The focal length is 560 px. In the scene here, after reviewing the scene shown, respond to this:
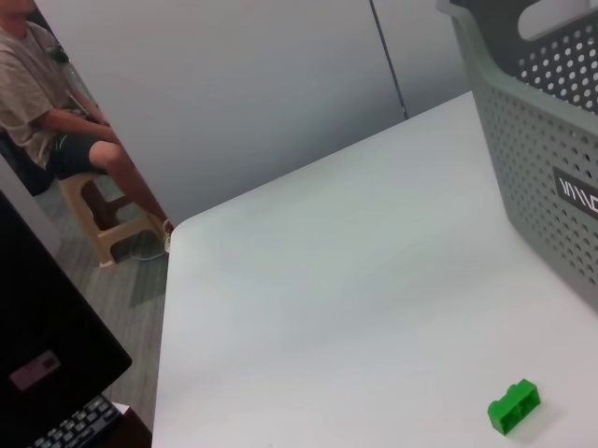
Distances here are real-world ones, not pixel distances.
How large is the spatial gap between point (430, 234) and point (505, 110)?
0.17 meters

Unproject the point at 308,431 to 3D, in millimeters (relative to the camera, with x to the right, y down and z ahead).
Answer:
(3, 140, 388)

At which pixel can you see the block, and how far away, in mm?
(514, 407), 330 mm

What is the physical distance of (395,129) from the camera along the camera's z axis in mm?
726

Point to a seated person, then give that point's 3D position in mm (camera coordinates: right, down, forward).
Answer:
(48, 104), at (-941, -452, 2096)

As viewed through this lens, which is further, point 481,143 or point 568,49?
point 481,143

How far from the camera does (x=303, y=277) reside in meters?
0.54

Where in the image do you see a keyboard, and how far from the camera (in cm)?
[79,424], 76.8 cm

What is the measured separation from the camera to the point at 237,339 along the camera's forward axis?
19.63 inches

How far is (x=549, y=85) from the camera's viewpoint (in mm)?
473

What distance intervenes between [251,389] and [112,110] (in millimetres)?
496

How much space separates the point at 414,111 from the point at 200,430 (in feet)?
1.74

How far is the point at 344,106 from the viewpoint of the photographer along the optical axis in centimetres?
78.2

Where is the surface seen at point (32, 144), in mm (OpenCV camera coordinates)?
(-1049, -320, 2201)

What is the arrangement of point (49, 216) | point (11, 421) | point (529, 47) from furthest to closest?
point (49, 216), point (11, 421), point (529, 47)

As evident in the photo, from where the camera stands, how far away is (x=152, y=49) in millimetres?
737

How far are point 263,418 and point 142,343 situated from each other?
4.929 feet

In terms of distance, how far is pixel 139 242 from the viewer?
96.32 inches

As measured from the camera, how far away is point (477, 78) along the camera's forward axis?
1.291 ft

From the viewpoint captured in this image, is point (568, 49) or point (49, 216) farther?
point (49, 216)
